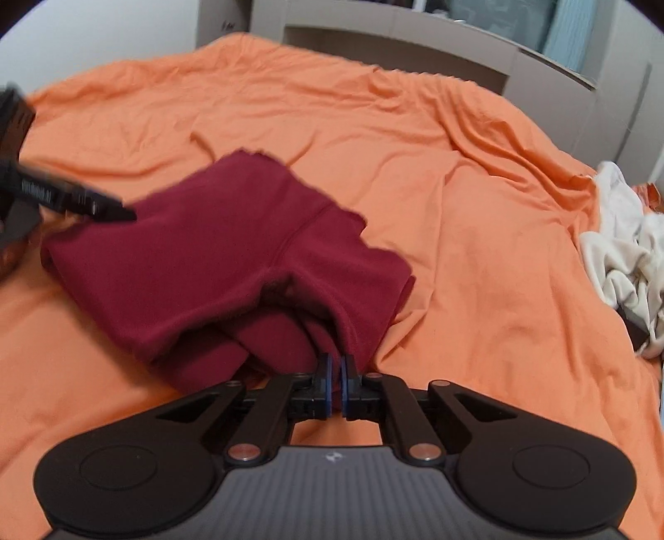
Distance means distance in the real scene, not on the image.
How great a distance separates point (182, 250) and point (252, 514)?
6.83 inches

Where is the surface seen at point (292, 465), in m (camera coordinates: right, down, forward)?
(-0.008, 0.034, 0.052)

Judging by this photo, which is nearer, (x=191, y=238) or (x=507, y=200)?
(x=191, y=238)

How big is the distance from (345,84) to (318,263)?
78.7 cm

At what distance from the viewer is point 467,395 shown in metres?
0.084

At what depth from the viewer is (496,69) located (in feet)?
3.693

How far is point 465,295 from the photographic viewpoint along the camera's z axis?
28.9 centimetres

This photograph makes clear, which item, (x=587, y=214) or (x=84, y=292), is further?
(x=587, y=214)

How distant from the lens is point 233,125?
1.722ft

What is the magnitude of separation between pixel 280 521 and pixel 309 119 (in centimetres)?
68.1

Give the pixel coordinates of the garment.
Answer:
[216, 258]

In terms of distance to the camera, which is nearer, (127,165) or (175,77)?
(127,165)

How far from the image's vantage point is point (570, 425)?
192mm

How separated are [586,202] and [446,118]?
1.304 feet

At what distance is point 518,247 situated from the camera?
317 millimetres

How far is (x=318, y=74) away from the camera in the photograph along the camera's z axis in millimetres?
807

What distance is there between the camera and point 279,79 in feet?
2.700

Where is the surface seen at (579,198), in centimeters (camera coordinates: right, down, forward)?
(52.4, -19.7, 48.7)
